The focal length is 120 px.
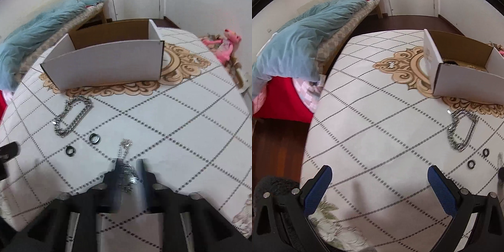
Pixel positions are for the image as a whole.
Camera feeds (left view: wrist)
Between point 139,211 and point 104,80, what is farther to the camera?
point 104,80

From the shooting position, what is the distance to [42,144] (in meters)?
0.153

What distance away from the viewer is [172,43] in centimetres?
23.8

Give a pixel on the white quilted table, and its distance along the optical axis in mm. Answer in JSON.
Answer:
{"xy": [180, 125], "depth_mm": 141}

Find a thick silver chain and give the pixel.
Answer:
(74, 117)

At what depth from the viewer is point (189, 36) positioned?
26.2cm

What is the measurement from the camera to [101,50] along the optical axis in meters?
0.131

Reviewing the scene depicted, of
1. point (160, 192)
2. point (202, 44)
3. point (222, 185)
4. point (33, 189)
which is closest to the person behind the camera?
point (160, 192)

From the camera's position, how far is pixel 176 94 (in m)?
0.163

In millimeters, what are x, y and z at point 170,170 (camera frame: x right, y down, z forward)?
(47, 47, 119)

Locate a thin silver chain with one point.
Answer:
(125, 147)

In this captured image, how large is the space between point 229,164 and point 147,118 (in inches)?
4.90

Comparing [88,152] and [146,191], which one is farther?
[88,152]

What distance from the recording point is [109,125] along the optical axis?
5.98 inches

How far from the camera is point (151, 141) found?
0.136 meters

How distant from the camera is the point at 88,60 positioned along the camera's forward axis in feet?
0.470

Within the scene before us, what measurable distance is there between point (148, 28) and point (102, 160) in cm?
24.9

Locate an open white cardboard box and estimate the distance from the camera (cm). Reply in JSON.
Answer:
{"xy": [106, 65], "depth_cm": 15.3}

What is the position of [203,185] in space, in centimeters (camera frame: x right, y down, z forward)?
(8.5, 6.5, 10.4)

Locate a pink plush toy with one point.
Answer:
(226, 47)

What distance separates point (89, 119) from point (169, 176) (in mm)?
121

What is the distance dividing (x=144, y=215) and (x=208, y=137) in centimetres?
11.8
